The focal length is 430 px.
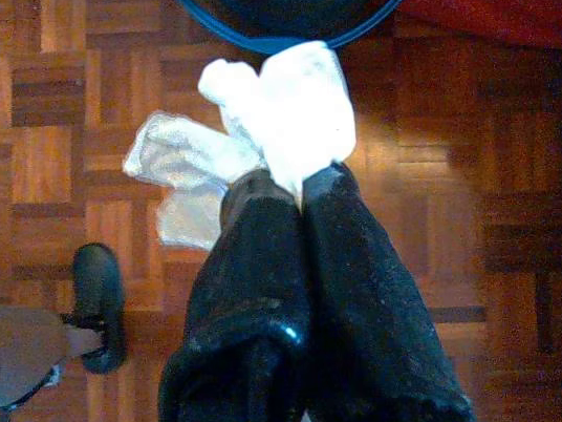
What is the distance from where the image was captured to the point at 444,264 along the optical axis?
656 mm

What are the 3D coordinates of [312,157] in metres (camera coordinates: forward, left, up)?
(0.083, -0.006, 0.010)

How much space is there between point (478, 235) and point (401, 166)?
16.0 centimetres

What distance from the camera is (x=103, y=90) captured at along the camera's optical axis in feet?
2.230

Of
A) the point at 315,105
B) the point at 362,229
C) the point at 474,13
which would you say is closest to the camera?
the point at 362,229

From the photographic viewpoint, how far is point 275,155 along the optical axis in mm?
83

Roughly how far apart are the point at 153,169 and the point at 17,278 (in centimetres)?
70.6

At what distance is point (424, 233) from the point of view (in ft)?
2.158

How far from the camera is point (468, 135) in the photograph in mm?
651

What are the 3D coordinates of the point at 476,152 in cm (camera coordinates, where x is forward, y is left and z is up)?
(65.0, -30.2, 9.0)

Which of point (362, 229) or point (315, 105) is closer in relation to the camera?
point (362, 229)

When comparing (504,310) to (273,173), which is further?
(504,310)

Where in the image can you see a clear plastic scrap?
[186,161]

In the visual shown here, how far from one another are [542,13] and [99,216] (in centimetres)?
72.7

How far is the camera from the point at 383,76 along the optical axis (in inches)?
25.88

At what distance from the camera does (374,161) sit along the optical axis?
663 millimetres

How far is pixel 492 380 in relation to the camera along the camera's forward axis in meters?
0.652

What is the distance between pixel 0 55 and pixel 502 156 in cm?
81.9
